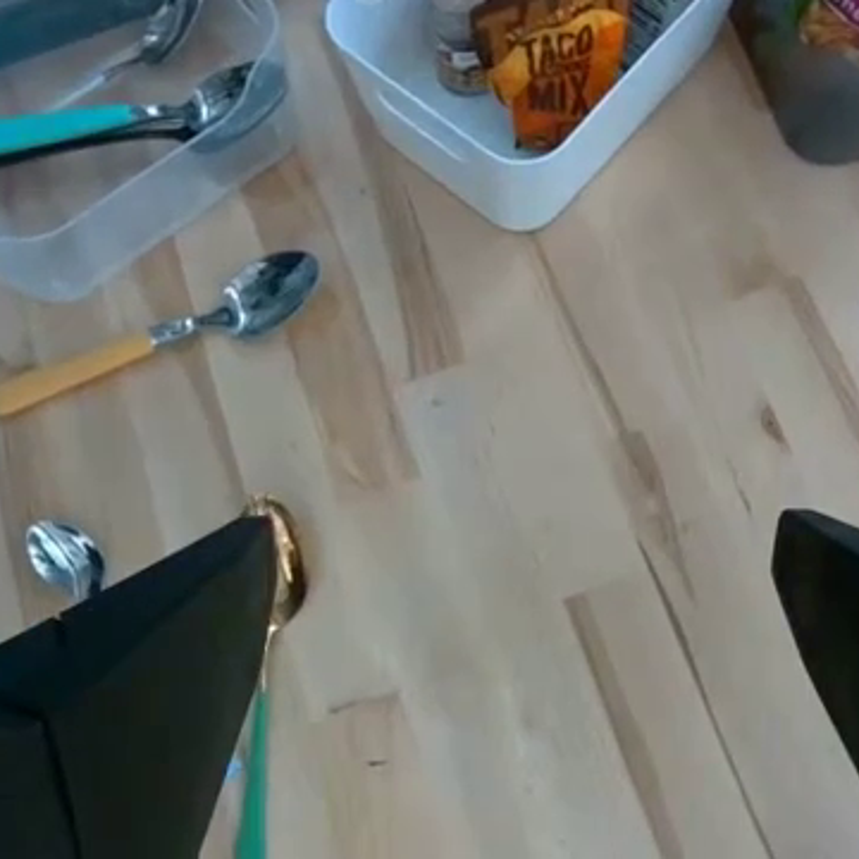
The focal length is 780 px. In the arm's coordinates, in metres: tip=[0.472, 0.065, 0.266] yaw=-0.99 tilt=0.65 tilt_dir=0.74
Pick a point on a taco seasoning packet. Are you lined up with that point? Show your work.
Taco seasoning packet: pixel (547, 60)
Going straight down, the gripper lands at: (565, 621)
Gap right in the image ≈ 0.001 m
Gap up in the image ≈ 0.244 m
Image right, in the arm's axes = (cos(yaw), sin(yaw)) = (cos(-0.99), sin(-0.99)) = (0.549, -0.836)
Image up, in the arm's axes = (-sin(yaw), cos(yaw)) = (0.836, 0.549)
Move = gap right * image right + gap up * image up = 0.001 * (0.549, -0.836) + 0.244 * (0.836, 0.549) = (0.205, 0.133) m
Target = tip + move = (0.472, 0.065) + (0.205, 0.133) = (0.677, 0.198) m
Distance to move = sqrt(0.205^2 + 0.133^2) = 0.244 m
Lined up (within 0.02 m)? 0.244 >= 0.02, so no
